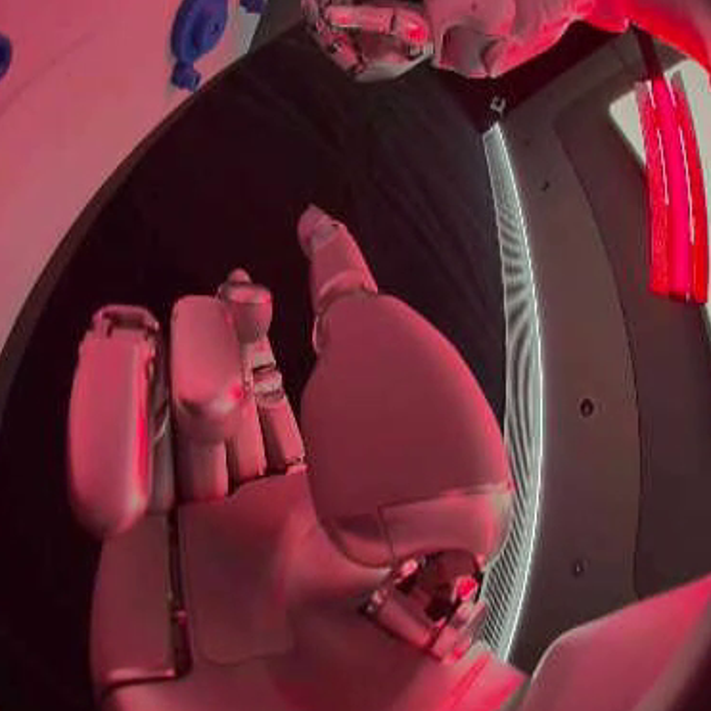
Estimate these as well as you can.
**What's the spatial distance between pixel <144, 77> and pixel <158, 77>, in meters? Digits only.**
0.019

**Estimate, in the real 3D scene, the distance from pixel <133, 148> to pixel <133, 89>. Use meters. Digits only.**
0.055

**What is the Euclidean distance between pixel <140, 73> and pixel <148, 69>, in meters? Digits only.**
0.009

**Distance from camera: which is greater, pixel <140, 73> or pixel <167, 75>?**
pixel <167, 75>

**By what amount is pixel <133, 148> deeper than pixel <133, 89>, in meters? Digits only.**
0.041

